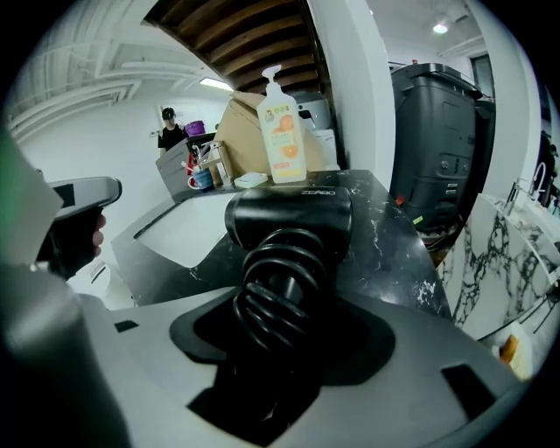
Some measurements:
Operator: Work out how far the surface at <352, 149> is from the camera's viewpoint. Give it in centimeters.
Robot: I'd say 93.1 centimeters.
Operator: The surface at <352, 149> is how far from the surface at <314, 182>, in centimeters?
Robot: 94.1 centimeters or so.
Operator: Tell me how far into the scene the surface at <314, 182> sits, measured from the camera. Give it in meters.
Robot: About 0.328 meters from the camera.
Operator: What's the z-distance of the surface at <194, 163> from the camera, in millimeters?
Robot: The depth is 691 millimeters.
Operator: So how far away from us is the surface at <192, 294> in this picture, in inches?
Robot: About 5.0 inches from the camera.
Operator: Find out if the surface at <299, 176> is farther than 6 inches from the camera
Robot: yes
